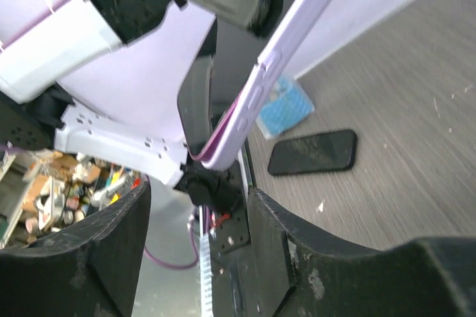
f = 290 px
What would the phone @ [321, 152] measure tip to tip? 15.1 cm end to end.
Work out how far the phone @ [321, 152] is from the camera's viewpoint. The depth is 47.2 cm.
